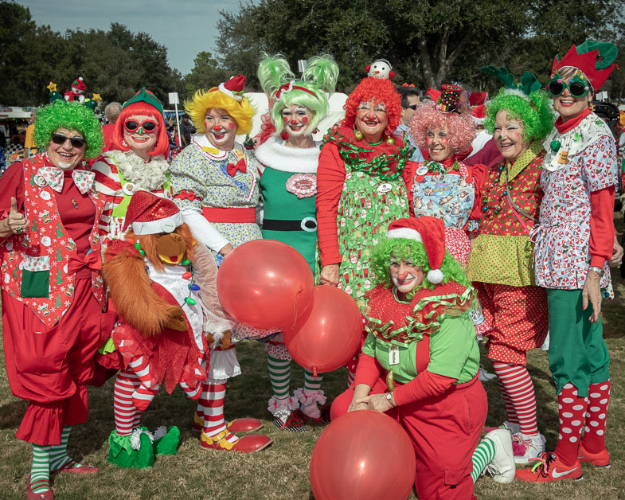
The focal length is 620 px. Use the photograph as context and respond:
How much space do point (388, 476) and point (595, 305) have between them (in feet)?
4.75

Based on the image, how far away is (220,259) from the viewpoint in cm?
374

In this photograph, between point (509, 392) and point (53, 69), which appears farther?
point (53, 69)

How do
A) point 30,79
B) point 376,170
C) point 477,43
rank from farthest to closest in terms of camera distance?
point 30,79, point 477,43, point 376,170

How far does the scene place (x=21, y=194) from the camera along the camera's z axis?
3.15 m

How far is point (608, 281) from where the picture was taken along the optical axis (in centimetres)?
341

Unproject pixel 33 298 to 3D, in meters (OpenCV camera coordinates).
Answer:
(-1.43, 0.25, 3.15)

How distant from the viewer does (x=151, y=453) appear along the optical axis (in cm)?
380

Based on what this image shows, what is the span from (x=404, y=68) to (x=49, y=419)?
85.8 feet

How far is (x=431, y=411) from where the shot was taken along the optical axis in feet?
10.6

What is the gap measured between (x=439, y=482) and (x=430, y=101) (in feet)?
8.21

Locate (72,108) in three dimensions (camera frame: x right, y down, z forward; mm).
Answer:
(-1295, -764, 3322)

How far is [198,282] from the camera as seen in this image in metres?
3.69

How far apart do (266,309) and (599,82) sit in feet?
7.42

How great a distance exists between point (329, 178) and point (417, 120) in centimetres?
75

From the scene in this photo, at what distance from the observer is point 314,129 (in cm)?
419

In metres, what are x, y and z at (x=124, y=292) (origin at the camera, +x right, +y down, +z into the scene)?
(-1.01, 0.23, 3.31)

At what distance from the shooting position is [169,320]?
341 cm

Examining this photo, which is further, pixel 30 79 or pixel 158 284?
pixel 30 79

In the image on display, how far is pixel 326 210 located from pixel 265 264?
78 centimetres

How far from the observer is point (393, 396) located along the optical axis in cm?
317

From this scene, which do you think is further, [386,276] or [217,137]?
[217,137]

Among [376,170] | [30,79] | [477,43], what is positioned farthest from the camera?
[30,79]
